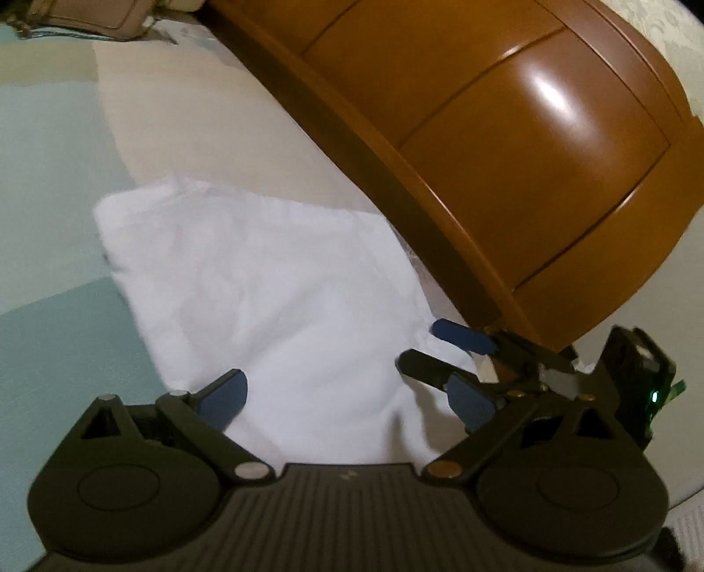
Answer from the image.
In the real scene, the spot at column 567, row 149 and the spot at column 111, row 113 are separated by 52.4 cm, point to point.
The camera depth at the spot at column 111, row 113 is 19.0 cm.
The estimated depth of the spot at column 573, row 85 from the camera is 31.7 cm.
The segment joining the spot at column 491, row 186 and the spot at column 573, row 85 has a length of 22.7 cm.
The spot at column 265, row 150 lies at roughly 32.6 cm from the camera.
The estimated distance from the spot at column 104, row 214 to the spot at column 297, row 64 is 45.7 cm.
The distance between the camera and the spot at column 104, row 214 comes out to 14.1 cm.
